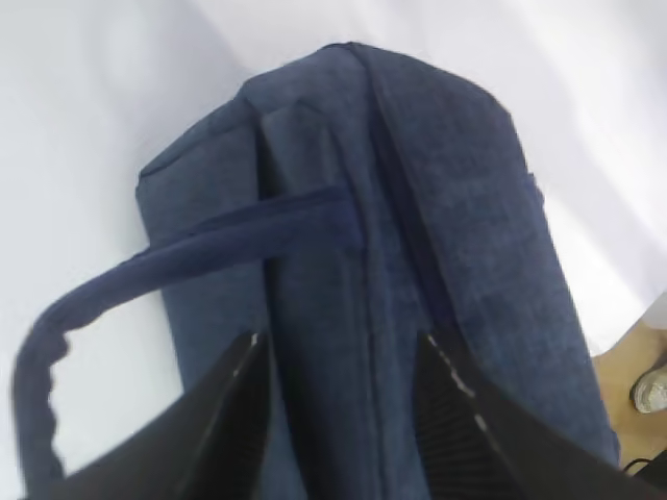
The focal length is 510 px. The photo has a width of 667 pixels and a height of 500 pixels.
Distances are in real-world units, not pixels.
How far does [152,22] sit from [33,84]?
0.077 metres

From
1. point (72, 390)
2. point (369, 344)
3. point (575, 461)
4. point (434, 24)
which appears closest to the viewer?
point (575, 461)

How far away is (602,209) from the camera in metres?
0.458

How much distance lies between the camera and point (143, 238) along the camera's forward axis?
0.991 ft

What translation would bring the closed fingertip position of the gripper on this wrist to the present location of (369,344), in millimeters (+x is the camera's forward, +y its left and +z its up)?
(34, -9, -2)

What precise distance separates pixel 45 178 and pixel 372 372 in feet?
0.740

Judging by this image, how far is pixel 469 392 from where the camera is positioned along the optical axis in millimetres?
88

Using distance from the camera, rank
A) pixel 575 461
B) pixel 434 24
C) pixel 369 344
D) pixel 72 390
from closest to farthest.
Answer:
pixel 575 461 < pixel 369 344 < pixel 72 390 < pixel 434 24

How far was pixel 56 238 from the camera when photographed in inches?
11.21

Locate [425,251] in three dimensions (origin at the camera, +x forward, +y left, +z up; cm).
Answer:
(16.3, -2.9, -0.6)

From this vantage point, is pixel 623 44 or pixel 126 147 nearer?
pixel 126 147

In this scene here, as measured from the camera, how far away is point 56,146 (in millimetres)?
287

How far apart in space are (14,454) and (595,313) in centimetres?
43.5

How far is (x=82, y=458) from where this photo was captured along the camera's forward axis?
0.930 feet

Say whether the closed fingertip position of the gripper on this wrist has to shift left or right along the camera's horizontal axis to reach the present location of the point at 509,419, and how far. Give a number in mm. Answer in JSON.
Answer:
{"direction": "right", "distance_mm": 25}

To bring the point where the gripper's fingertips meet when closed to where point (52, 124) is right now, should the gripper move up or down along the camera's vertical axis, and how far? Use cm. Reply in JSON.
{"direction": "up", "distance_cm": 9.2}

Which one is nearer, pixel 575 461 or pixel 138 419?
pixel 575 461

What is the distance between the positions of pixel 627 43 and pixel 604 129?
3.68 inches

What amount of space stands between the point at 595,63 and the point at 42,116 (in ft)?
1.461

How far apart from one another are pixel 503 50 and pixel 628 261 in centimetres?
22.2

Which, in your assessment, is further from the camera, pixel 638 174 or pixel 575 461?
pixel 638 174

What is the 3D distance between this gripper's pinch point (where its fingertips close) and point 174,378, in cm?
21.5

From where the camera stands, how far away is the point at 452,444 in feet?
0.294

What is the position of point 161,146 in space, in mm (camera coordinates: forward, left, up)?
(309, 104, 52)

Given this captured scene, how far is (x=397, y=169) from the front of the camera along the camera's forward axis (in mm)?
165

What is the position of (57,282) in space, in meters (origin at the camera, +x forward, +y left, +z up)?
(0.283, 0.151, -0.027)

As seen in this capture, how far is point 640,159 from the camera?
483 mm
